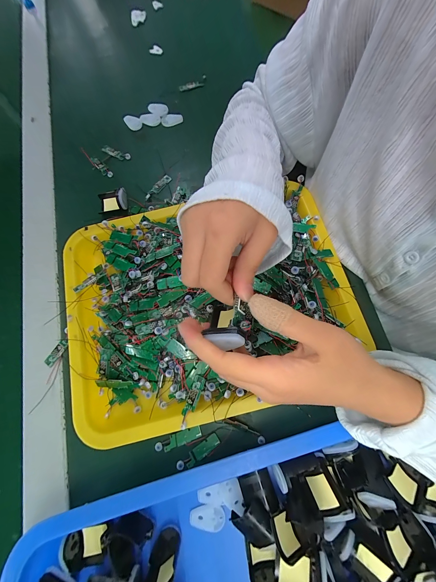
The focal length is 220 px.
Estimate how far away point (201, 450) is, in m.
0.246
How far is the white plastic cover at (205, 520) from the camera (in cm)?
22.7
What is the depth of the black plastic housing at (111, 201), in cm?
33.2
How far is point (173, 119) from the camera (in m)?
0.372
